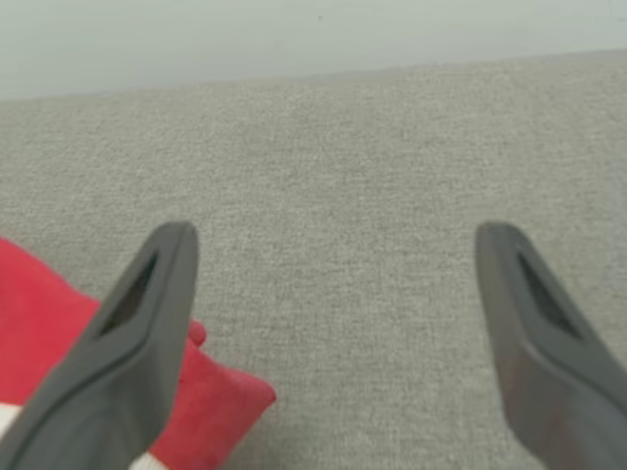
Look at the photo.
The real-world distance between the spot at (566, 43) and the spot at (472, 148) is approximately 0.306 m.
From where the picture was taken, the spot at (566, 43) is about 0.571 m away.
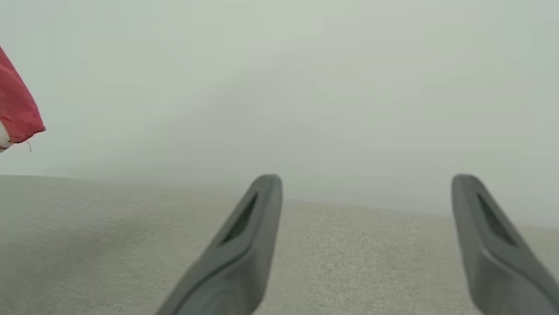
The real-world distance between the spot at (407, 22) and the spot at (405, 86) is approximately 0.084 m.
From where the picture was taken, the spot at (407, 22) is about 0.531 m away.
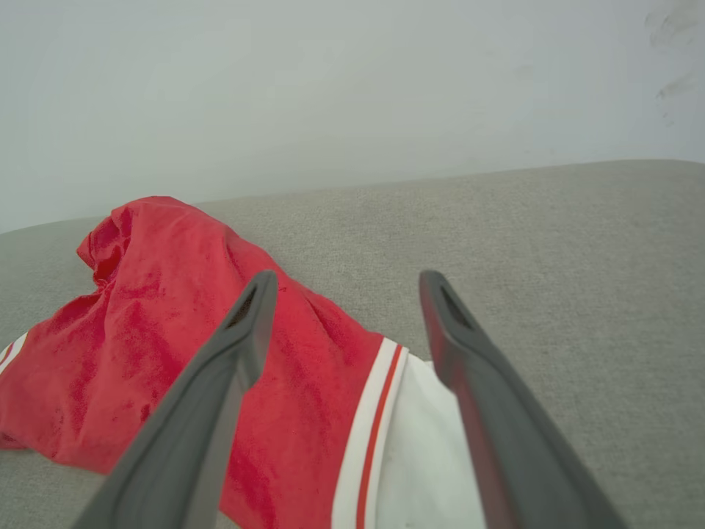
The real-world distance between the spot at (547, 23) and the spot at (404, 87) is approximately 0.198 m.
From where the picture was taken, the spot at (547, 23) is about 0.456 m away.
